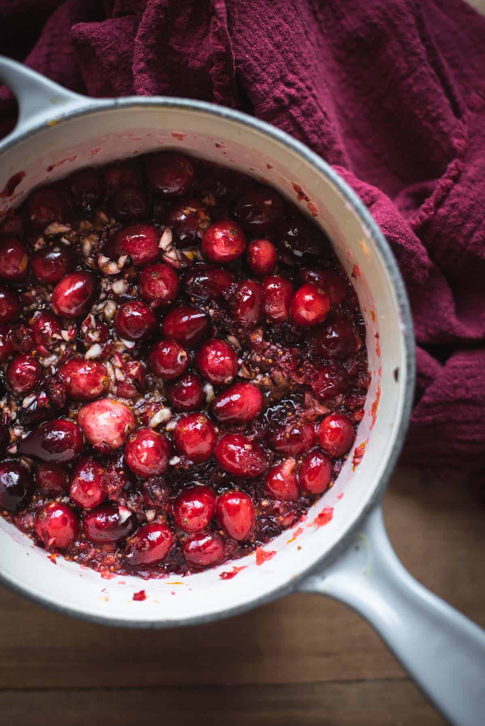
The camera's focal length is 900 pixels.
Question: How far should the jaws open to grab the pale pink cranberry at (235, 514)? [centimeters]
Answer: 1.3

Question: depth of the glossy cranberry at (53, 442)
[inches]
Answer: 11.9

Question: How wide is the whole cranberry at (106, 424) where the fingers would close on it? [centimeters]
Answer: 1.8

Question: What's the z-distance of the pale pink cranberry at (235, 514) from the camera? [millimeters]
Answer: 303

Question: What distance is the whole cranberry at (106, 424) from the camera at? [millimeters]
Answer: 302

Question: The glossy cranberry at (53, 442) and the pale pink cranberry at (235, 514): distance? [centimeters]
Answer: 6.6

